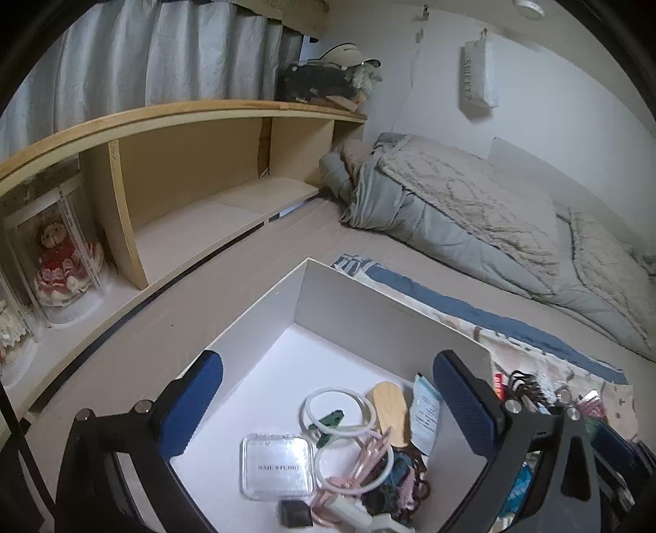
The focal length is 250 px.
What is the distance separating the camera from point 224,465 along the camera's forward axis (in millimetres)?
189

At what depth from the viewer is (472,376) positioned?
8.0 cm

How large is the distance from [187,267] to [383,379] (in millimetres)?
391

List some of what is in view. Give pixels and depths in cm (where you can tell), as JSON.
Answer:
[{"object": "white open box", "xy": [348, 303], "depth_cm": 31.0}, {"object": "clear plastic case", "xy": [276, 467]}, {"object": "folded quilt", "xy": [471, 197], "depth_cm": 62.0}]

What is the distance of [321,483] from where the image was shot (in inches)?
7.52

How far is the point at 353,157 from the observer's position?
28.17 inches

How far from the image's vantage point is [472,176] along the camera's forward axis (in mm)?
662

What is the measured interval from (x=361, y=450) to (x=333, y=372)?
11.2cm

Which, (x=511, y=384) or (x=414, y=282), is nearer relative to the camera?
(x=511, y=384)

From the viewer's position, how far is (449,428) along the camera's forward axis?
24.5 cm

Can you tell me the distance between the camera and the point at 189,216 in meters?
0.566

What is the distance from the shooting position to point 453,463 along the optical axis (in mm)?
190

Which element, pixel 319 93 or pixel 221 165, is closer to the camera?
pixel 221 165

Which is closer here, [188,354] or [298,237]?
[188,354]

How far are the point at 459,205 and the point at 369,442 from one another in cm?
64.2

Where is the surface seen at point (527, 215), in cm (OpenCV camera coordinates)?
(66.4, -21.2, 60.8)

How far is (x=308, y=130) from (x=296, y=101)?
0.225m

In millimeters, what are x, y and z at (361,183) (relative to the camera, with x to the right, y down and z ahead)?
(99, -264, 645)
